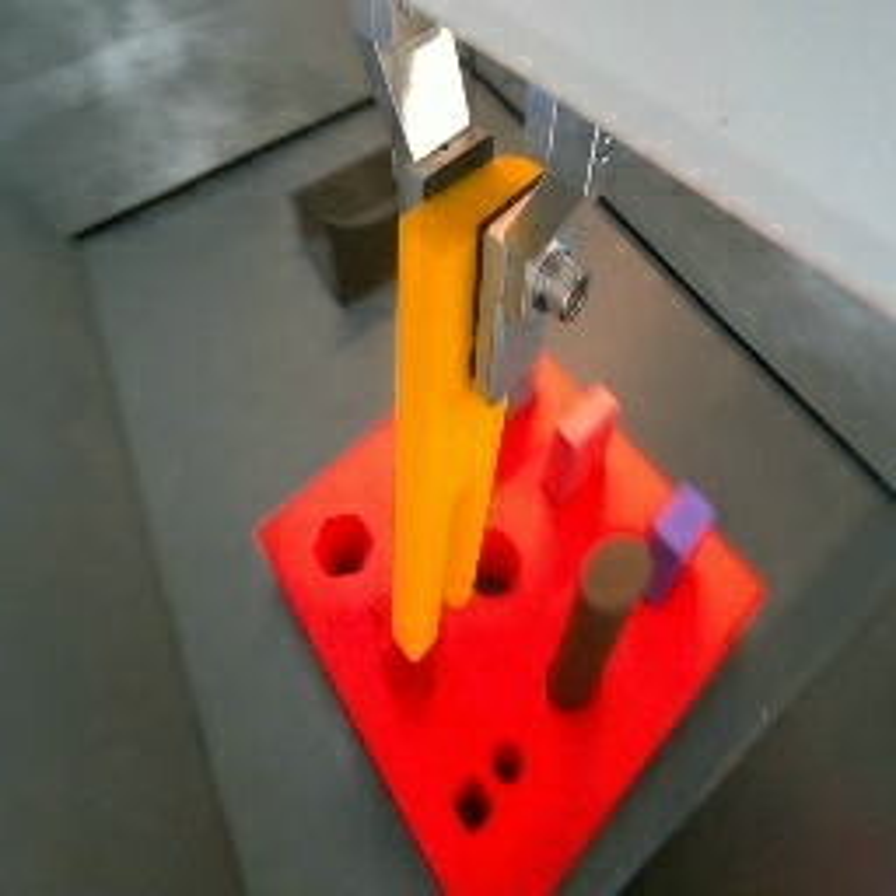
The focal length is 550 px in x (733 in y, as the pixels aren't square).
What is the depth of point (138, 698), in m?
0.332
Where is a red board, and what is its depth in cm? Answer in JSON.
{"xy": [498, 789], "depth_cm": 28.8}
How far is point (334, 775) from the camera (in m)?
0.339
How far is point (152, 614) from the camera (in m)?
0.374
